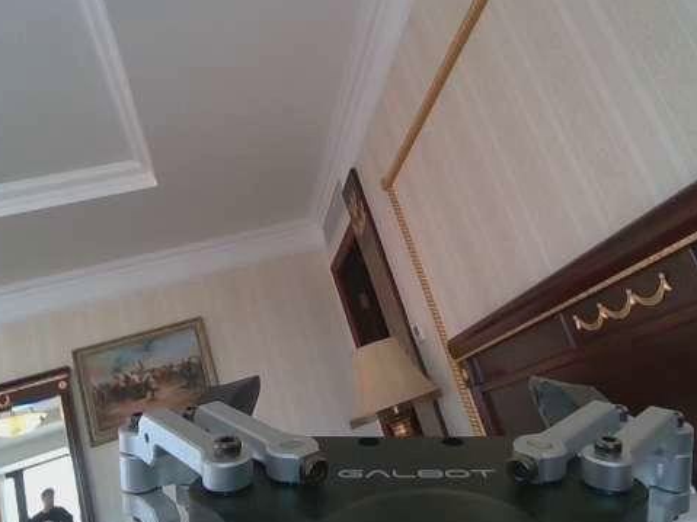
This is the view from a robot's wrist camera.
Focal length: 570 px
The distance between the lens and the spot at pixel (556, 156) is 1.45 m.
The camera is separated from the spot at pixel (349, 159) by 3.10 m.
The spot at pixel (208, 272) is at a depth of 3.98 m.
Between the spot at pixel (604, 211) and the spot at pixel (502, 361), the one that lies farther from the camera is the spot at pixel (502, 361).
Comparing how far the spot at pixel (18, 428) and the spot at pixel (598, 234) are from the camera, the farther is the spot at pixel (18, 428).
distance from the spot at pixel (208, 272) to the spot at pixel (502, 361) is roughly 2.58 m
